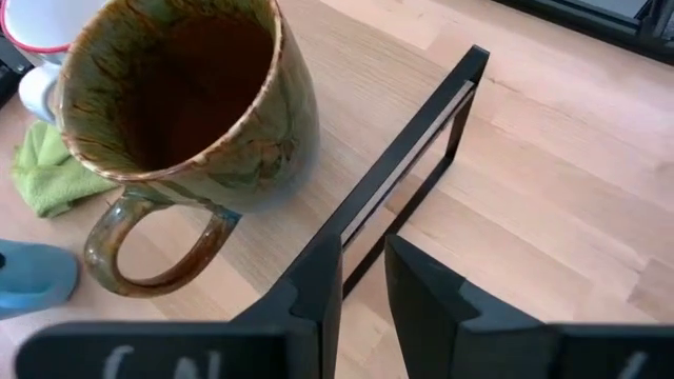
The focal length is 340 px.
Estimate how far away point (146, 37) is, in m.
0.17
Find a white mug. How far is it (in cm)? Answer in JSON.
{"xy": [43, 22], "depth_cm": 17.4}
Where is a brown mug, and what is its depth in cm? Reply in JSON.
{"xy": [187, 115], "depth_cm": 20.1}
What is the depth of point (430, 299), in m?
0.07
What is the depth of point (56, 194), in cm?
41.7
